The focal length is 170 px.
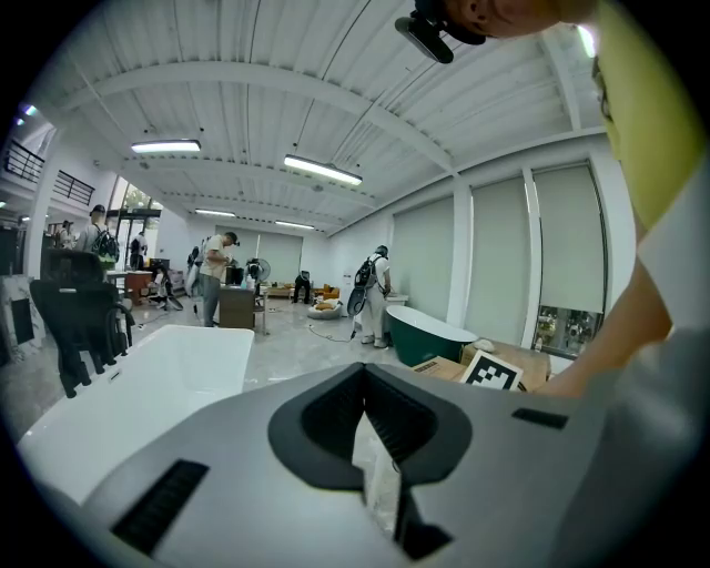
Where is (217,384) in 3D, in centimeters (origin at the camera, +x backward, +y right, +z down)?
(-48.7, -55.6, 40.2)

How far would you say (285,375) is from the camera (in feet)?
4.819

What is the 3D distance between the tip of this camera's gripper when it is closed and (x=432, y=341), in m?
1.893

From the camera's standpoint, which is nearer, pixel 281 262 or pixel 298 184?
pixel 298 184

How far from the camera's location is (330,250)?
18.298 ft

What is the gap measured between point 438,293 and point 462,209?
135.3 cm

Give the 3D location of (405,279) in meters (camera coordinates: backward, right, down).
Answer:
(-3.230, 0.919, -0.081)

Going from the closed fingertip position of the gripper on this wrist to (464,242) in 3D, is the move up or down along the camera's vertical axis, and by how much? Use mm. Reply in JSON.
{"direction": "up", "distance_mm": 626}

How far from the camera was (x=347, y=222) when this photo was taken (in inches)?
193.72

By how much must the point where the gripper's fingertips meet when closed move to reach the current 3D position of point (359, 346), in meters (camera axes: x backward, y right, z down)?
(-2.387, 0.011, 0.932)

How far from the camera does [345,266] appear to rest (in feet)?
16.819

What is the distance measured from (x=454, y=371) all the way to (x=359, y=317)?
8.180 feet

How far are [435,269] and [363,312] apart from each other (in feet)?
4.614

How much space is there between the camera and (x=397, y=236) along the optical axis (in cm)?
345.2

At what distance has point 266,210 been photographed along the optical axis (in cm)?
412.0

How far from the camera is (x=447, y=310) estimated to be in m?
2.430

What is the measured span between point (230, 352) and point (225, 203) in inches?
187.63

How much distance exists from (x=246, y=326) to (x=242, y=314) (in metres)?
0.185

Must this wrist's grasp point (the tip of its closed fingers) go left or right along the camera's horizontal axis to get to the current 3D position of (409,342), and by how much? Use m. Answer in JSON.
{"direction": "right", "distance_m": 0.621}

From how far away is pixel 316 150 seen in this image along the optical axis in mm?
2099

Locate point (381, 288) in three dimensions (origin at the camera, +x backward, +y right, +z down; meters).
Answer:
(-2.573, 0.345, 0.091)

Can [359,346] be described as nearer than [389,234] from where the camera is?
Yes

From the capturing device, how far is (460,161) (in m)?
1.818

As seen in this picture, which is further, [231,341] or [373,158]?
[373,158]

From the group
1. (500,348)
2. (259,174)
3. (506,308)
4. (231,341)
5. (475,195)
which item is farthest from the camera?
(259,174)

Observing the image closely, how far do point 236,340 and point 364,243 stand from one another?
149.48 inches

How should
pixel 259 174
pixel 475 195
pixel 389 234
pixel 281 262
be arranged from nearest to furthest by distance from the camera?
1. pixel 475 195
2. pixel 259 174
3. pixel 389 234
4. pixel 281 262
